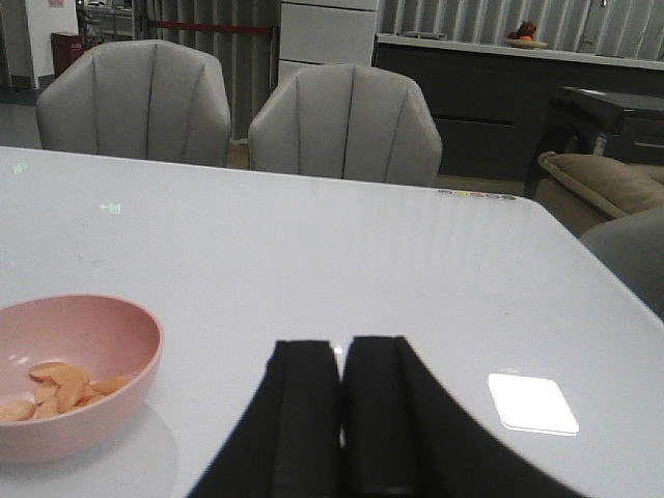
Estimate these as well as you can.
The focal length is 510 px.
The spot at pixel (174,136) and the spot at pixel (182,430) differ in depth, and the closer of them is the spot at pixel (182,430).
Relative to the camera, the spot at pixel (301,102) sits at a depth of 128cm.
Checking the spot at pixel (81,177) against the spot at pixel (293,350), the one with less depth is the spot at pixel (293,350).
